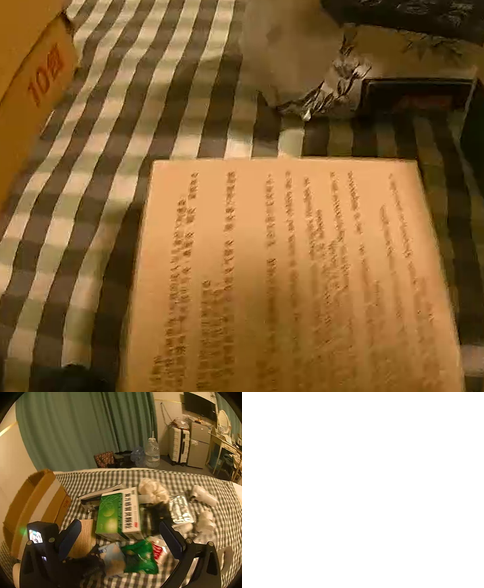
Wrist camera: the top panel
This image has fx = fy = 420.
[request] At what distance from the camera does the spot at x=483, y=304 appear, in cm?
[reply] Approx. 11cm
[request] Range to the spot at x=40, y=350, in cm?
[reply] Approx. 11cm
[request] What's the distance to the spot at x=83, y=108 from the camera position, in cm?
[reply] Approx. 18cm
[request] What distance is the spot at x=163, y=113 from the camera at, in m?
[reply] Approx. 0.17m
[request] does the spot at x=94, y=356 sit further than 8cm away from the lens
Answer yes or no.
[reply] Yes
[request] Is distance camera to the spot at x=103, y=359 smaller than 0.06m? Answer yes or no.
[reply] No
